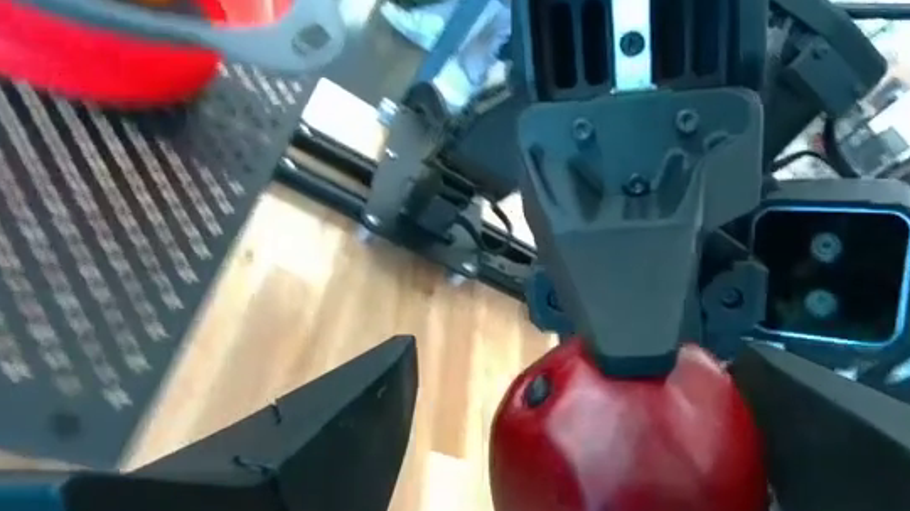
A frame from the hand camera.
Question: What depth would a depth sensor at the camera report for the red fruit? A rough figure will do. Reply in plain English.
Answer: I'd say 8 cm.

